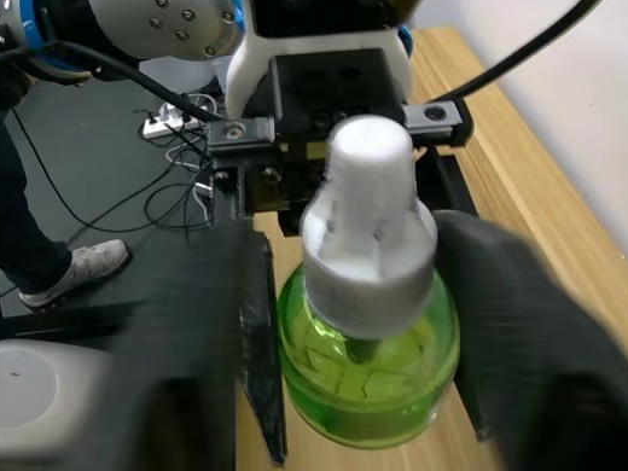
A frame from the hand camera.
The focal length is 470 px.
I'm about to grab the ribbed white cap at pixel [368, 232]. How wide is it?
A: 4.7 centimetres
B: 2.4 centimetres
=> B: 2.4 centimetres
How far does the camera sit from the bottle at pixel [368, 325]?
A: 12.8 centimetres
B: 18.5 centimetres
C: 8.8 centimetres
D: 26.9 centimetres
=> C: 8.8 centimetres
